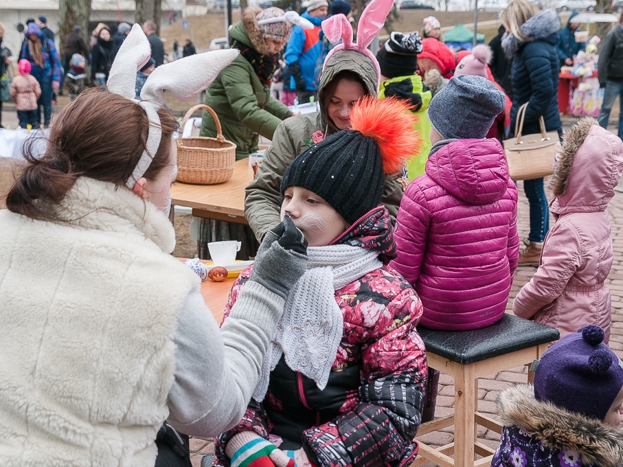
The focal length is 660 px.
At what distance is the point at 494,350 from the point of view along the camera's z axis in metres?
2.55

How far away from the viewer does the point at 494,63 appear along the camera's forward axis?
9104 mm

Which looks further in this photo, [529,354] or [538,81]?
[538,81]

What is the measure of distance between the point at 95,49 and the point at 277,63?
487 inches

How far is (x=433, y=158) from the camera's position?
108 inches

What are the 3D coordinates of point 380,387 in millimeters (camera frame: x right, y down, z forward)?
(190, 422, 1821)

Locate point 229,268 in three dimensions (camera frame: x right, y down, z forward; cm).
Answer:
(-39, 17, 309)

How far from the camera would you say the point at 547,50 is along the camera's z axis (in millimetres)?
5790

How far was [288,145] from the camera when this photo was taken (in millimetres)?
3198

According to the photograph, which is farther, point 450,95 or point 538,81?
point 538,81

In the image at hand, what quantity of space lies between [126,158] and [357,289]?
803mm

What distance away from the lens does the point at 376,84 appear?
3.15 metres

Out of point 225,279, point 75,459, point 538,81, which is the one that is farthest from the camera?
point 538,81

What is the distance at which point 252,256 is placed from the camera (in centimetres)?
459

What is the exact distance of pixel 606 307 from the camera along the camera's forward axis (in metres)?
3.22

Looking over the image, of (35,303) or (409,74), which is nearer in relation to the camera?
(35,303)

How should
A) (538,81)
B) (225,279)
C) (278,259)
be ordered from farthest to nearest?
1. (538,81)
2. (225,279)
3. (278,259)

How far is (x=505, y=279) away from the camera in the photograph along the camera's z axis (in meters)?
2.82

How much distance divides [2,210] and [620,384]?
1.68 meters

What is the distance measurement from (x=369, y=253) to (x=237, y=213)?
1.91 metres

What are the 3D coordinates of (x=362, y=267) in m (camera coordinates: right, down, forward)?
(0.15, 0.10, 1.95)

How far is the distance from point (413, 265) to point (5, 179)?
8.89 meters

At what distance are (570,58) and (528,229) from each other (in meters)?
9.01
